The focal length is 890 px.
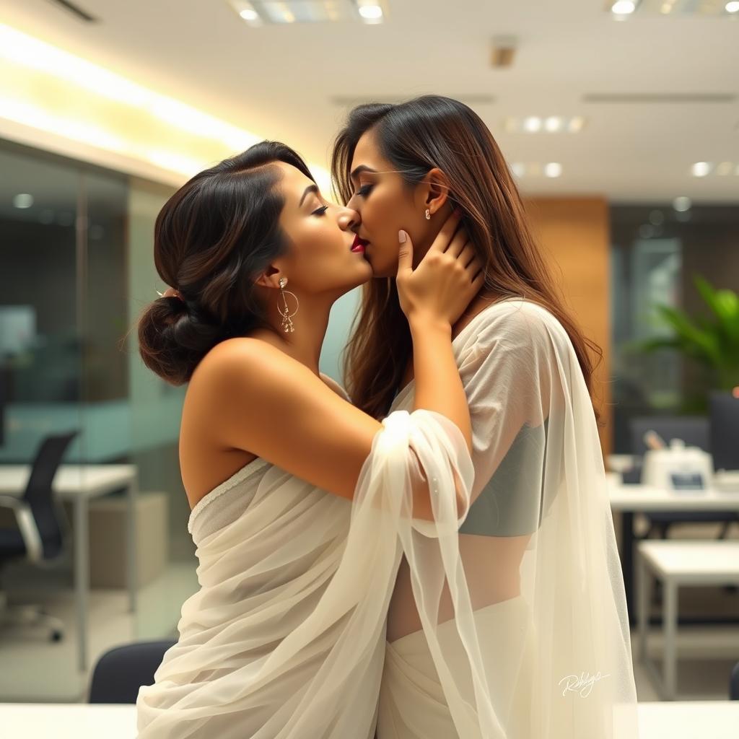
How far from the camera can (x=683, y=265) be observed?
9234 millimetres

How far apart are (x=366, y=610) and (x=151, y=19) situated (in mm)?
3038

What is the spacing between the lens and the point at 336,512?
4.40 ft

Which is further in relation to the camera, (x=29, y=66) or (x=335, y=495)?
(x=29, y=66)

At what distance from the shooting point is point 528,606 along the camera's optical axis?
140cm

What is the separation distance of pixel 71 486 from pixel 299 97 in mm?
2386

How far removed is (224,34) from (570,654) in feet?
10.5

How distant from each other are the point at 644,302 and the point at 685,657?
530 cm

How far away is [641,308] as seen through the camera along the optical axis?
9.23 m

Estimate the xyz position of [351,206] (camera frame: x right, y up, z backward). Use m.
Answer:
(-0.03, 0.29, -1.57)

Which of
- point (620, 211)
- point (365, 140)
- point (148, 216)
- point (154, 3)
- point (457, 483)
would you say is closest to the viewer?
point (457, 483)

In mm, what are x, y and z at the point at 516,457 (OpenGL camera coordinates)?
(225, -136, -1366)

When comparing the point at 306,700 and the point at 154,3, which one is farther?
the point at 154,3

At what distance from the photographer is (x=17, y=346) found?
160 inches

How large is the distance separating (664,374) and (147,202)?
6054mm

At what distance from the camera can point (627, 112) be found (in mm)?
5305

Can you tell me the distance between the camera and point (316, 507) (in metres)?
1.33

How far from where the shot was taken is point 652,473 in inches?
195

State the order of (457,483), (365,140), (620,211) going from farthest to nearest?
(620,211) > (365,140) > (457,483)

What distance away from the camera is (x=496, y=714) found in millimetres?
1314

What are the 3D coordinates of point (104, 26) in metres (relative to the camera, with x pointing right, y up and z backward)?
(-1.10, 1.42, -3.68)

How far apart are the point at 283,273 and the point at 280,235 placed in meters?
0.06
